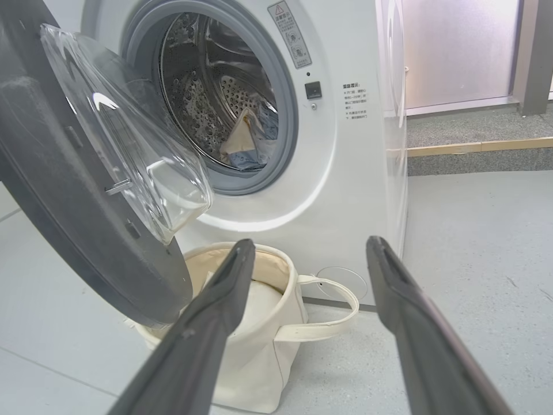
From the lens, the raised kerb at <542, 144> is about 82.5 cm away.
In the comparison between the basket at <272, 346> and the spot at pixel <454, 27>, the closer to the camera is the basket at <272, 346>.
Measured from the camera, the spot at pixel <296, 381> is 53.2 cm away.
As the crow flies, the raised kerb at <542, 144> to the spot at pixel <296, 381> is 104.7 cm.
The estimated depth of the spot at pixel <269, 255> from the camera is 57.2 cm.
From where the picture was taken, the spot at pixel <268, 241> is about 59.2 cm away.
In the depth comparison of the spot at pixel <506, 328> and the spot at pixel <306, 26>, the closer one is the spot at pixel <306, 26>.
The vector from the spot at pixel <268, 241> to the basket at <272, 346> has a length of 21.9 cm.
